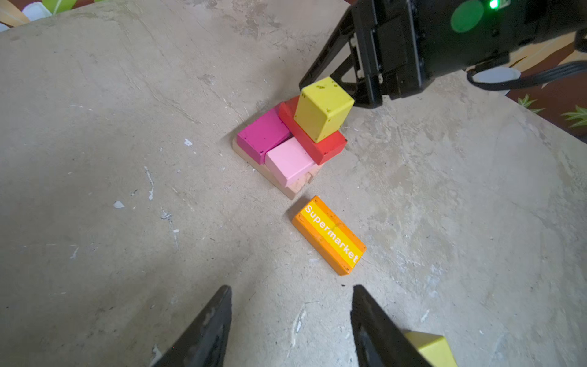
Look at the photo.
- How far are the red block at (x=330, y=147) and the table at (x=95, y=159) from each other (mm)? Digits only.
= 194
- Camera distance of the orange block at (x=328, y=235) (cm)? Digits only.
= 16.7
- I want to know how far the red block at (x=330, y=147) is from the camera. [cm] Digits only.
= 16.9
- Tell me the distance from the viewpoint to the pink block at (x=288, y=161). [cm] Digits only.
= 17.0
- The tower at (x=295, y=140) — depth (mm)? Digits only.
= 180
